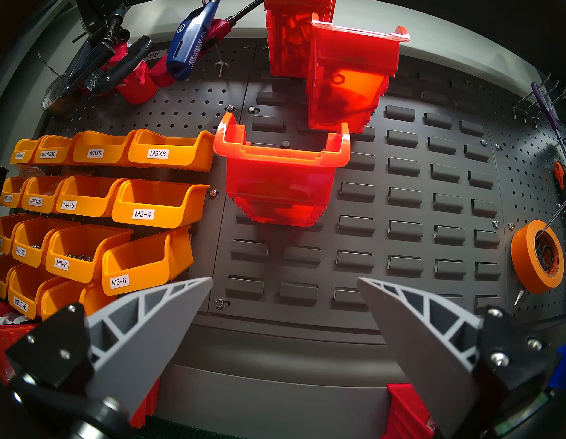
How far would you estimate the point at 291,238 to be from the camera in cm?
31.4

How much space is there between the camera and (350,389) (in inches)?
9.55

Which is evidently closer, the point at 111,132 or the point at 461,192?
the point at 461,192

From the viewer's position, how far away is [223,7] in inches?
17.49

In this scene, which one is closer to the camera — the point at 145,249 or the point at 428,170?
the point at 145,249

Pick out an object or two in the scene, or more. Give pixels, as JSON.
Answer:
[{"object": "yellow labelled bins", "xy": [143, 201]}]

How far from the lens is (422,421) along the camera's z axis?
165 millimetres

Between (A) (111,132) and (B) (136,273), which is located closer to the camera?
(B) (136,273)

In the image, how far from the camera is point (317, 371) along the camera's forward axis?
27.5cm

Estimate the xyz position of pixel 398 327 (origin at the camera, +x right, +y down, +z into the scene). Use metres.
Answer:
(0.044, 0.041, 0.079)

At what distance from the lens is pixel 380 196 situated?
325mm

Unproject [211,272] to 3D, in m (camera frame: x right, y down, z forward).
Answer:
(-0.099, 0.074, 0.306)

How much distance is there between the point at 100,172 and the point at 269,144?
0.289m

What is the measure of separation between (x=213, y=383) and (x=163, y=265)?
158mm

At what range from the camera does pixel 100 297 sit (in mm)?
243

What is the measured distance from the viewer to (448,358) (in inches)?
2.14

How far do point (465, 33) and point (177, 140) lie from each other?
0.776m

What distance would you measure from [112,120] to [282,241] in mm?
390
